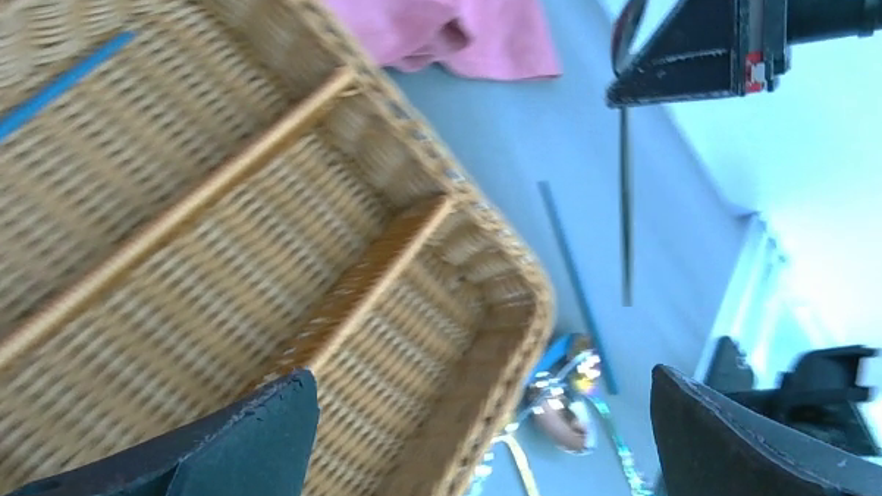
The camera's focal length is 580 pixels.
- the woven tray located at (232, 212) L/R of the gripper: Left.
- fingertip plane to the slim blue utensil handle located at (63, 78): 0.17 m.
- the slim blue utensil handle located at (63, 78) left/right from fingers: 0.19 m left.
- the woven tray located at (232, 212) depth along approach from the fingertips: 0.15 m.
